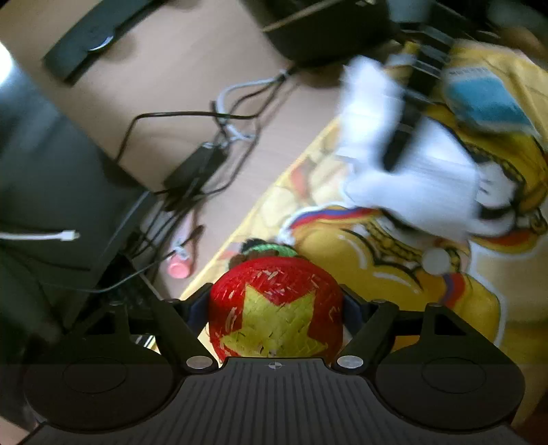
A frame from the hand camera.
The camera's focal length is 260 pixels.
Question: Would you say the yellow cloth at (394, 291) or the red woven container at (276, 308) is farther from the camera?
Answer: The yellow cloth

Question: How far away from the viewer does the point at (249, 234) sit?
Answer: 27.9 cm

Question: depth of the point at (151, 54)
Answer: 32.0 cm

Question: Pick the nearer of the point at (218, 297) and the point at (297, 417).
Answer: The point at (297, 417)

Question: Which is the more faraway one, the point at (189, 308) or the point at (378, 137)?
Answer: The point at (378, 137)

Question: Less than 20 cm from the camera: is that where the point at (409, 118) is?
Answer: Yes

